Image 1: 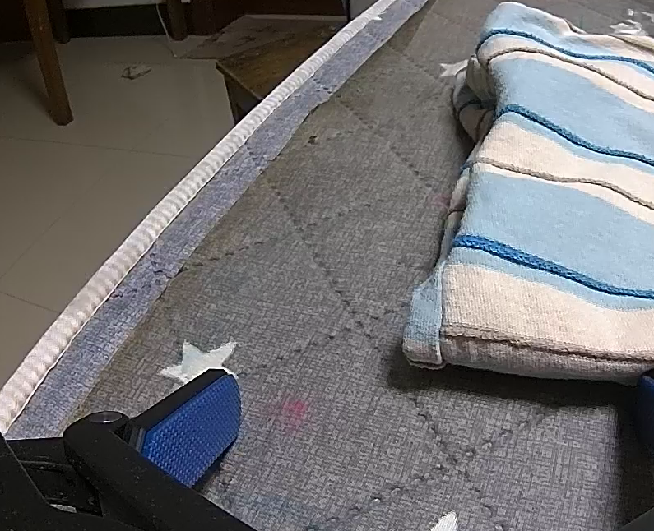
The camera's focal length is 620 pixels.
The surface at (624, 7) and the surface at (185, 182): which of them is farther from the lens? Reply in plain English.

Seen from the camera, of the surface at (624, 7) and the surface at (185, 182) the further one is the surface at (624, 7).

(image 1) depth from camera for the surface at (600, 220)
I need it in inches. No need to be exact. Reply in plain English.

As far as I can tell, the surface at (600, 220) is 7 inches from the camera.

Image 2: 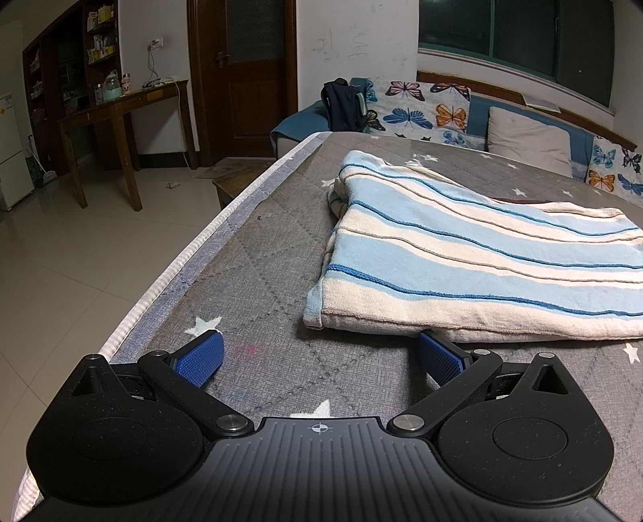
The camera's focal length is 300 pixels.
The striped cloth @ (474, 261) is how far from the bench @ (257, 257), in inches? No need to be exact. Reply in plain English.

The actual distance between the bench @ (257, 257) and the striped cloth @ (474, 261) is close to 6 inches.

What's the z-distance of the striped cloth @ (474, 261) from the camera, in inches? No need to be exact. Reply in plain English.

The distance between the camera and the striped cloth @ (474, 261) comes out to 8 inches.

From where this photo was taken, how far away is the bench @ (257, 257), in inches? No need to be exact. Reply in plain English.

Relative to the camera, the bench @ (257, 257) sits at a depth of 9 inches.

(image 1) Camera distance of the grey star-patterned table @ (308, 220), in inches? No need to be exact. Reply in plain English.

As far as I can tell, the grey star-patterned table @ (308, 220) is 9 inches from the camera.

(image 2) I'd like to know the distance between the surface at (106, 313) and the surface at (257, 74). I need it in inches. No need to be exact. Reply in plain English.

In the real scene, the surface at (106, 313) and the surface at (257, 74) are separated by 78 inches, point to point.

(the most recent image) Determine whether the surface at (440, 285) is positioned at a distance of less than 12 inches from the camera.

yes

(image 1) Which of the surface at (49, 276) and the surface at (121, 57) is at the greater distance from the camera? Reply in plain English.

Between the surface at (49, 276) and the surface at (121, 57), the one lying at greater depth is the surface at (121, 57).

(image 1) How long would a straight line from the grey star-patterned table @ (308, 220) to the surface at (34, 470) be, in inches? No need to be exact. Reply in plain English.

From the grey star-patterned table @ (308, 220) to the surface at (34, 470) it is 6 inches.

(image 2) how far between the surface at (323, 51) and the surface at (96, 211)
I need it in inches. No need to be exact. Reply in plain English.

Between the surface at (323, 51) and the surface at (96, 211), the distance is 79 inches.

